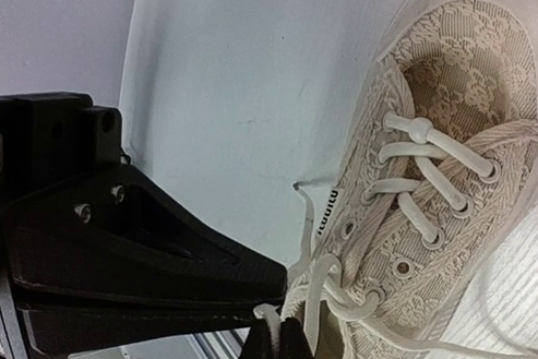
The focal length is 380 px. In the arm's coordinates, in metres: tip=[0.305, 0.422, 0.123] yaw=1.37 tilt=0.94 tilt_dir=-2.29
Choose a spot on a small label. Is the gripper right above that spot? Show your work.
Small label: pixel (335, 192)
Going straight down, the gripper lands at: (400, 272)
Gap right in the picture ≈ -0.041 m
Gap up in the picture ≈ 0.024 m
Picture right, in the arm's axes = (cos(yaw), sin(yaw)) = (cos(1.37), sin(1.37)) = (0.199, 0.980)
Picture up, in the arm's axes = (-sin(yaw), cos(yaw)) = (-0.980, 0.199)
Move = gap right × picture right + gap up × picture up = -0.041 × (0.199, 0.980) + 0.024 × (-0.980, 0.199) = (-0.032, -0.035) m
Goal = tip + move = (0.305, 0.422) + (-0.032, -0.035) = (0.273, 0.387) m
Distance to move = √((-0.032)² + (-0.035)²) = 0.047 m
Lined up (within 0.02 m)? 0.047 ≥ 0.02, so no
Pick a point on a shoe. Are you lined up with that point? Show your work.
Shoe: pixel (476, 102)
Going straight down, the gripper lands at: (400, 272)
Gap right in the picture ≈ 0.015 m
Gap up in the picture ≈ 0.064 m
Picture right, in the arm's axes = (cos(yaw), sin(yaw)) = (cos(1.37), sin(1.37)) = (0.199, 0.980)
Picture up, in the arm's axes = (-sin(yaw), cos(yaw)) = (-0.980, 0.199)
Move = gap right × picture right + gap up × picture up = 0.015 × (0.199, 0.980) + 0.064 × (-0.980, 0.199) = (-0.060, 0.027) m
Goal = tip + move = (0.305, 0.422) + (-0.060, 0.027) = (0.245, 0.449) m
Distance to move = √((-0.060)² + 0.027²) = 0.066 m
Lined up (within 0.02 m)? 0.066 ≥ 0.02, so no
